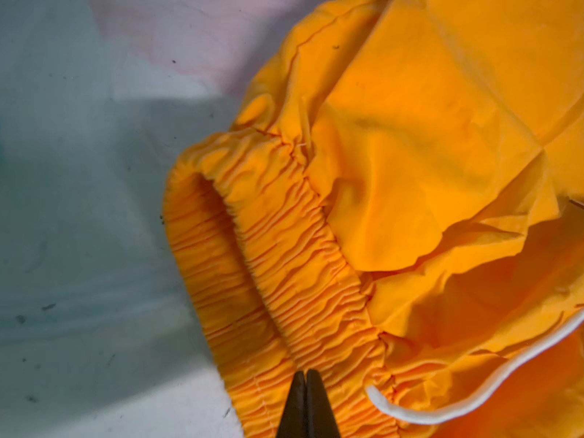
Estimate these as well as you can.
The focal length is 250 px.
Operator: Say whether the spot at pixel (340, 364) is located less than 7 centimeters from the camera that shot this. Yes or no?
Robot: no
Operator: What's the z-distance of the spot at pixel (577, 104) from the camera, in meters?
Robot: Maybe 0.192 meters.
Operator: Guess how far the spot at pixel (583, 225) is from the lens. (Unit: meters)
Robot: Roughly 0.171 meters.
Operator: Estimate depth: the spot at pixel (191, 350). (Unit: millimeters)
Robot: 109 millimeters, roughly.
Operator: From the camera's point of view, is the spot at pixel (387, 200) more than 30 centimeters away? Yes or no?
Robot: no
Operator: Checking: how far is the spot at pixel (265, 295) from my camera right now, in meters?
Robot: 0.104 meters from the camera.
